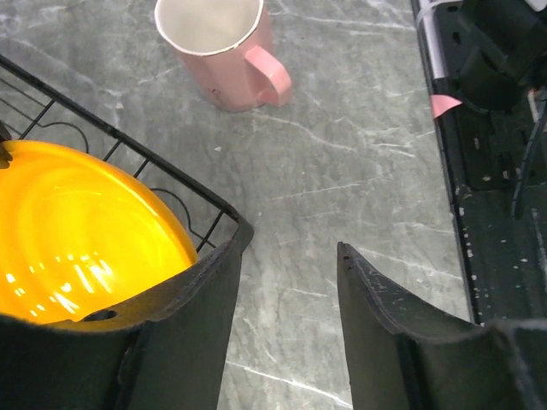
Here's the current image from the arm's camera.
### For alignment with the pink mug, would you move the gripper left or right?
Left.

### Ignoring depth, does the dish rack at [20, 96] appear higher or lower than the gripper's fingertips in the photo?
Higher.

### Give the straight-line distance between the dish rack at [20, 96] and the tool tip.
Around 41.8cm.

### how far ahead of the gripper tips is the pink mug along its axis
Around 25.2cm.

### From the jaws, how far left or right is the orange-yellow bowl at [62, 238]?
Left by 10.8cm.

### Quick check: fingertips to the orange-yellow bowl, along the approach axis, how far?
Around 1.7cm.

